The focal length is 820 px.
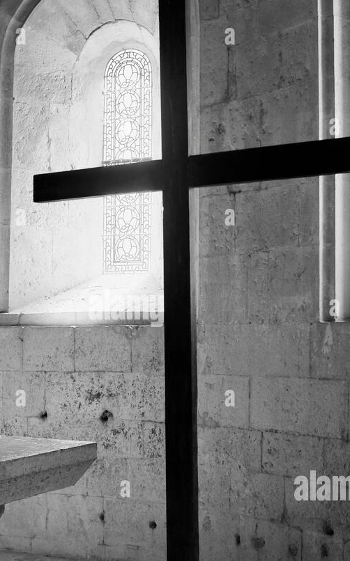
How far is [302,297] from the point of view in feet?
14.4

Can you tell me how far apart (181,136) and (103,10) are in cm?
347

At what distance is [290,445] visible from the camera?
4331 millimetres

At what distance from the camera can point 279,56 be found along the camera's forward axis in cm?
460

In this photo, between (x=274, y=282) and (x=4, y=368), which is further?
(x=4, y=368)

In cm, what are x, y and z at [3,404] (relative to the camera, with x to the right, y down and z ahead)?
(-114, 83, 534)

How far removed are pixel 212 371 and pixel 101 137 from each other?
2195 millimetres

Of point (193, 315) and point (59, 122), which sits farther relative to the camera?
point (59, 122)

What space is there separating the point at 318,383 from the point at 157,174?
1859 millimetres

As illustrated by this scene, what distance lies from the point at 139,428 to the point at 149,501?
455 millimetres

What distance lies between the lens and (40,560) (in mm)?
5073

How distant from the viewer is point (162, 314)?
5.23 metres

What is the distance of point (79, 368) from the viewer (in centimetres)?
521

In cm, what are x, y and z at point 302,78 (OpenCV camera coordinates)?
(67, -107, 448)

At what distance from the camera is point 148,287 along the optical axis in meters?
5.49

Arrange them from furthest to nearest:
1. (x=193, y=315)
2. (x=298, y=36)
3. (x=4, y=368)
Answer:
(x=4, y=368)
(x=298, y=36)
(x=193, y=315)

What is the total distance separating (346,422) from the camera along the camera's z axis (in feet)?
13.3

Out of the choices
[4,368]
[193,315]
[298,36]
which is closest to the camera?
[193,315]

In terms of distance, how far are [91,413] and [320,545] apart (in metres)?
1.71

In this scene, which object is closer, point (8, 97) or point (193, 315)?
point (193, 315)

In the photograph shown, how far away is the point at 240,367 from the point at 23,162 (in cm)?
227

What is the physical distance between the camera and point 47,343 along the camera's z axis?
5.30m

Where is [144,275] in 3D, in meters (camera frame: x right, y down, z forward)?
(-0.21, -0.03, 5.67)
